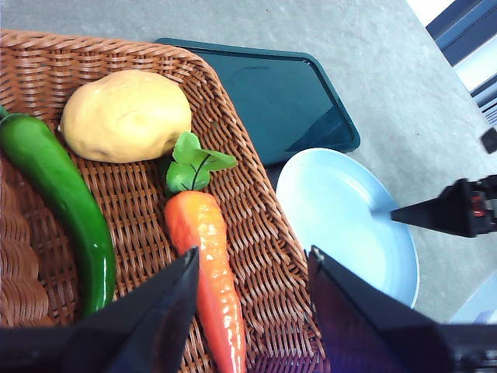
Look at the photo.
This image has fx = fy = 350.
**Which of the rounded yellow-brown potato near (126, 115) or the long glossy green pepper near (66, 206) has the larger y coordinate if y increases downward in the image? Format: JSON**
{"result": "the long glossy green pepper"}

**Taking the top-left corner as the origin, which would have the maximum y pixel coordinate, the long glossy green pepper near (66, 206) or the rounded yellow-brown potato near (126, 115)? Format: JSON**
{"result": "the long glossy green pepper"}

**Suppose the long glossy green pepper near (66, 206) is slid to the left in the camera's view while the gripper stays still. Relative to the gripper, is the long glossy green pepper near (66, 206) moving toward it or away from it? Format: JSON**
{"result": "away from it"}

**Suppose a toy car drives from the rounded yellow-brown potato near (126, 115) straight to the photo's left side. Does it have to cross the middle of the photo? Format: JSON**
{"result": "no"}

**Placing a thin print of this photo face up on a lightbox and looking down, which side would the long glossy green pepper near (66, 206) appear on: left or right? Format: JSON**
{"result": "left"}

